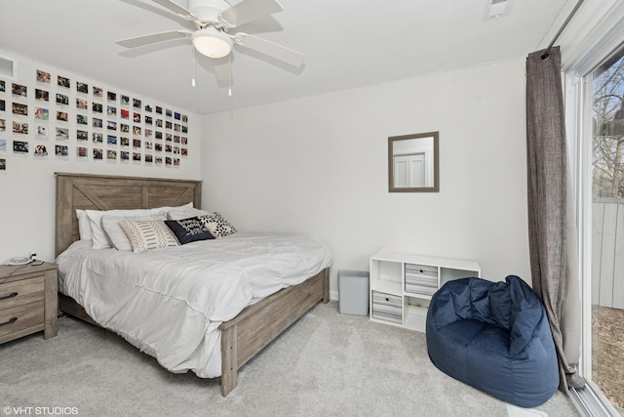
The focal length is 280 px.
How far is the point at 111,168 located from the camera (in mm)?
3188

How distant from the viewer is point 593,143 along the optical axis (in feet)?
5.70

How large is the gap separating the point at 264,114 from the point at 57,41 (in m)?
2.00

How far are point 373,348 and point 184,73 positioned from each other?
3.06 m

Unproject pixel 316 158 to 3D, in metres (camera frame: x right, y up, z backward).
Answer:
(0.05, 0.59, -3.33)

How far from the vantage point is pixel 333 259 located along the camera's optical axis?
10.6 feet

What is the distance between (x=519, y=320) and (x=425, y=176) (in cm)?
148

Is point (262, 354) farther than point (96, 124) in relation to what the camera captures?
No

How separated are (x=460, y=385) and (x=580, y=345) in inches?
30.7

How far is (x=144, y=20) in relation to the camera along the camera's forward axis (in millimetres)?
1942

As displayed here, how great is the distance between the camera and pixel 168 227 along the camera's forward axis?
284 cm

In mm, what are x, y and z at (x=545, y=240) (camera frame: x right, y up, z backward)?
(1498, -206, -1810)

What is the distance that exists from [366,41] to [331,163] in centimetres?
132

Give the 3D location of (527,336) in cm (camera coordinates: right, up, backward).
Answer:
(126, -74, -164)

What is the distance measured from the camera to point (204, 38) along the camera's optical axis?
1.65 metres

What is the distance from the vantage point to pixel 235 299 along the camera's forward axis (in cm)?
169

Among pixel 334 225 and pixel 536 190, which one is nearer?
pixel 536 190

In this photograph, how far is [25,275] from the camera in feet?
7.07

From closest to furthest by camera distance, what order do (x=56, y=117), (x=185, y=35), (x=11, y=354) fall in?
(x=185, y=35) < (x=11, y=354) < (x=56, y=117)

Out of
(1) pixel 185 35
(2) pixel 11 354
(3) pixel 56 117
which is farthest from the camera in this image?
(3) pixel 56 117

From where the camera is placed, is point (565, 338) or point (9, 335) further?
point (9, 335)

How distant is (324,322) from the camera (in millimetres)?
2639

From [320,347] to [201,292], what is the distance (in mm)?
1076
